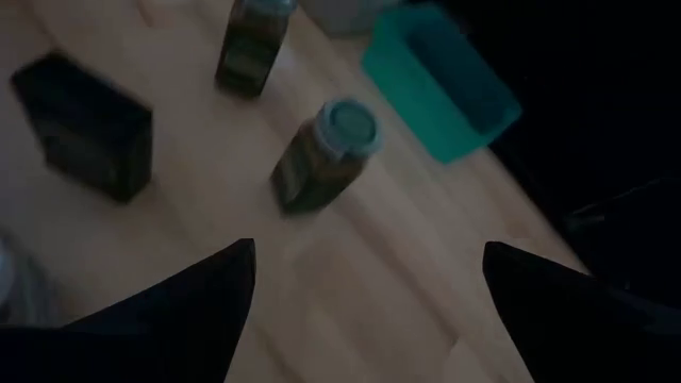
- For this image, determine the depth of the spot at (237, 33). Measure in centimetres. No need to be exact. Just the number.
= 26
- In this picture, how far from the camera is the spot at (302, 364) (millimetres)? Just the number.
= 248
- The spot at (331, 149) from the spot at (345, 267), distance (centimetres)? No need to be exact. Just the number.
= 12
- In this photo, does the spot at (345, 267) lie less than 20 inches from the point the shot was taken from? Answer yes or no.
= yes
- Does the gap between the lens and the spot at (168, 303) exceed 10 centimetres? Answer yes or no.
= no
